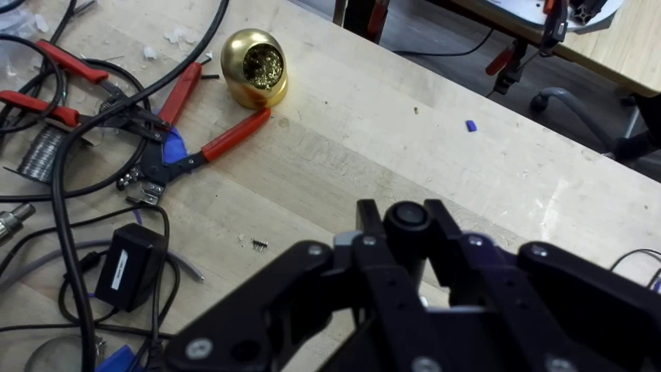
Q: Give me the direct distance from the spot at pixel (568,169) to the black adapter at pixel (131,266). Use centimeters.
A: 46.6 centimeters
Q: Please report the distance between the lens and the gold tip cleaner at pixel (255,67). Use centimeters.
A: 38.3 centimeters
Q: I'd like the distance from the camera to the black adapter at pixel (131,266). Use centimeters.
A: 33.4 centimeters
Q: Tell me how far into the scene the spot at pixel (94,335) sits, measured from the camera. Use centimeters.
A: 27.2 centimeters
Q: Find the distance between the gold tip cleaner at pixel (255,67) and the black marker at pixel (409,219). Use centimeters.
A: 29.3 centimeters
